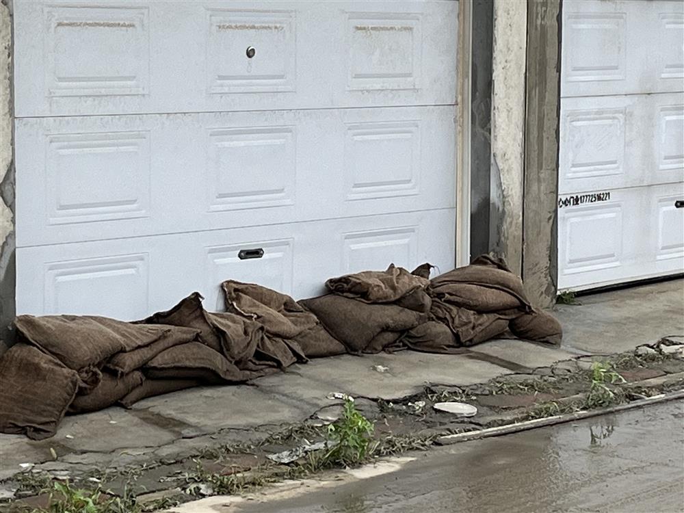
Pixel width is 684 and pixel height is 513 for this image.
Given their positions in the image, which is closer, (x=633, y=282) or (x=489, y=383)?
(x=489, y=383)

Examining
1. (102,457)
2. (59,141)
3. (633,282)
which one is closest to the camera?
(102,457)

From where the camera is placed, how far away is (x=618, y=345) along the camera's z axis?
8578mm

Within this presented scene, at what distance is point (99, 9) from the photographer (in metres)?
7.34

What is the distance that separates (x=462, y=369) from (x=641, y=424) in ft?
4.15

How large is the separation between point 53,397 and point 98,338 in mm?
475

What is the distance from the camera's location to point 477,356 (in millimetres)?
8133

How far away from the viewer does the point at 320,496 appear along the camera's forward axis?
561cm

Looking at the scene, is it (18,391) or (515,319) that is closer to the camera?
(18,391)

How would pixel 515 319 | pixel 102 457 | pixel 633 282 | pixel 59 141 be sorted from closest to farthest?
pixel 102 457
pixel 59 141
pixel 515 319
pixel 633 282

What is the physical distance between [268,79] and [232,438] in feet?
8.70

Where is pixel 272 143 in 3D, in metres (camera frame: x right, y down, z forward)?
(-0.43, -0.70, 8.20)

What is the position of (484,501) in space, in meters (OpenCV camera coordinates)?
(0.60, 1.04, 5.59)

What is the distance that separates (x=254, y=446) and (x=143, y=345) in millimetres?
1079

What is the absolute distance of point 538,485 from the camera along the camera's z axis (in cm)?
582

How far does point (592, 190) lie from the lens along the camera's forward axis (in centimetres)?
1004

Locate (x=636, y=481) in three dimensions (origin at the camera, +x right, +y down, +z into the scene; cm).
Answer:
(131, 100, 586)

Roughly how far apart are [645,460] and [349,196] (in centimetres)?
309

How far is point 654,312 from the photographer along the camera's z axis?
31.5 ft

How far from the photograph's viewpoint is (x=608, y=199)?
10.2 m

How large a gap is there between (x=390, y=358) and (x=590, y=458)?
199 cm

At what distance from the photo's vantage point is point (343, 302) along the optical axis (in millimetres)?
8180

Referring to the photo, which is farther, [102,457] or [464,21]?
[464,21]
